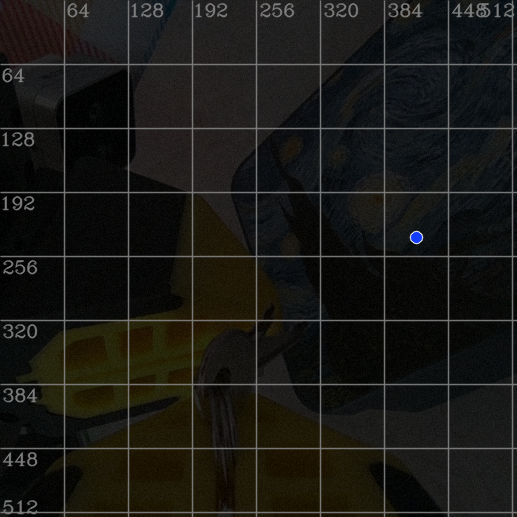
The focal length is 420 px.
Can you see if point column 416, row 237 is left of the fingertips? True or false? False
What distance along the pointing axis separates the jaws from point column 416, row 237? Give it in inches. Approx. 2.4 inches
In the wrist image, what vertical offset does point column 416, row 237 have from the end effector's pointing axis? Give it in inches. Up 0.7 inches
